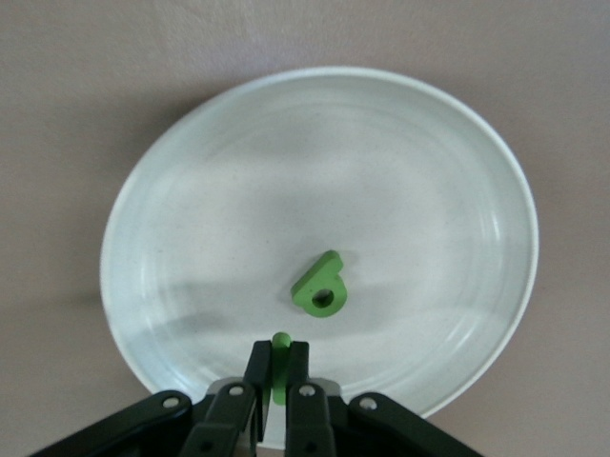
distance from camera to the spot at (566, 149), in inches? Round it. Around 7 inches.
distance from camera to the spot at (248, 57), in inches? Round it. Around 6 inches.
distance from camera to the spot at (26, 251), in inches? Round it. Around 7 inches.
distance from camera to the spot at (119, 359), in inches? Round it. Around 8 inches.
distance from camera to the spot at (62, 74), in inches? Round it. Around 6 inches.
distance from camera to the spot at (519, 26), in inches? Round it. Around 6 inches.
